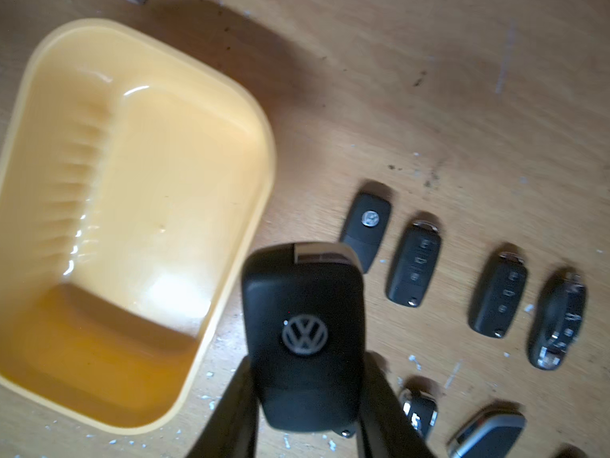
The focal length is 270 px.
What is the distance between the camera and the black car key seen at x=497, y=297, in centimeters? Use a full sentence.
In this image, the depth of the black car key seen at x=497, y=297 is roughly 22.6 cm.
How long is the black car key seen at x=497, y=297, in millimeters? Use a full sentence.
The real-world length of the black car key seen at x=497, y=297 comes to approximately 70 mm.
